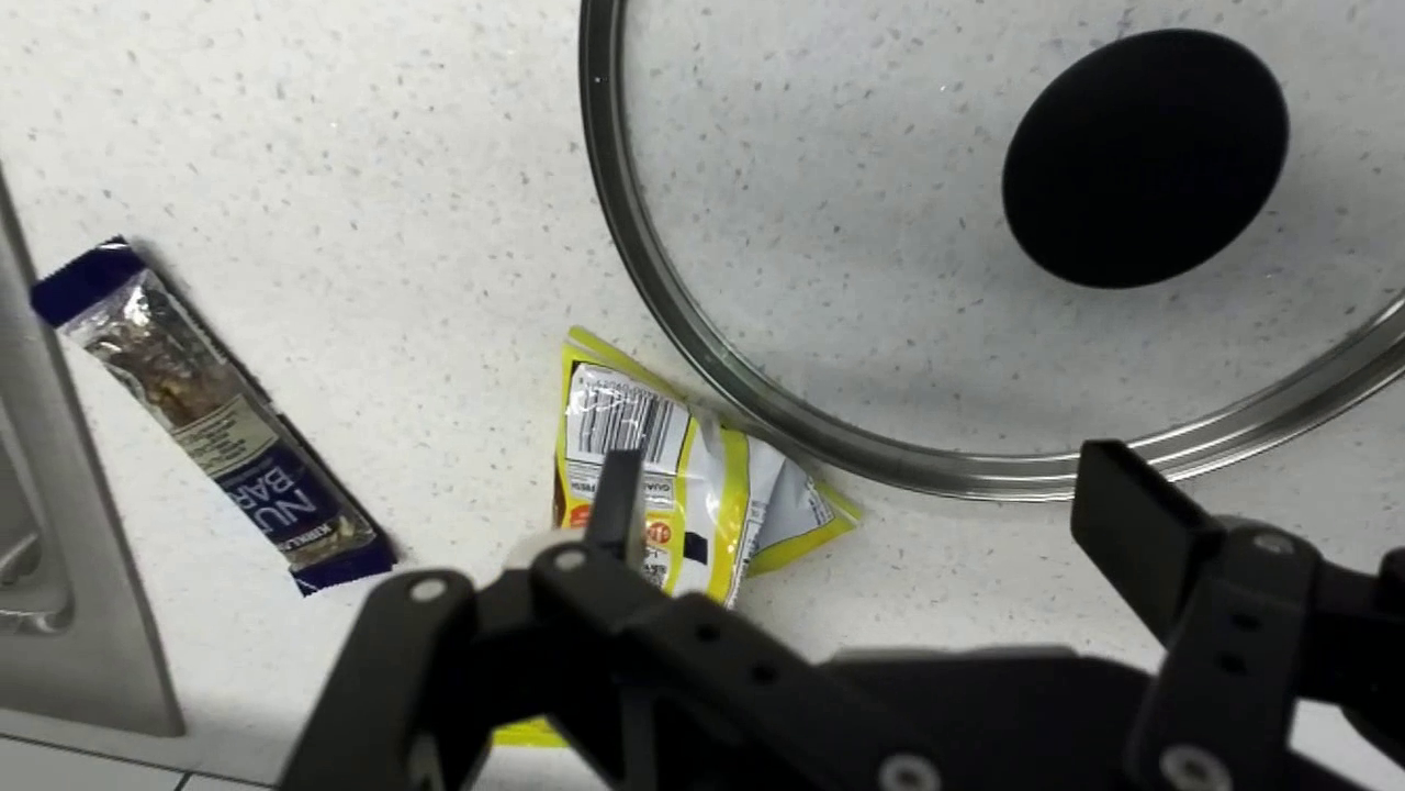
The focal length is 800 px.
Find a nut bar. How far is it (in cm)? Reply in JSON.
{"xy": [215, 423], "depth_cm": 30.8}
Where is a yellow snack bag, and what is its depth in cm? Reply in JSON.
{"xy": [681, 455], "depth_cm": 26.9}
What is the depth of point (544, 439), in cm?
32.2
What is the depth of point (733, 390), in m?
0.289
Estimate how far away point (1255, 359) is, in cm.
27.0
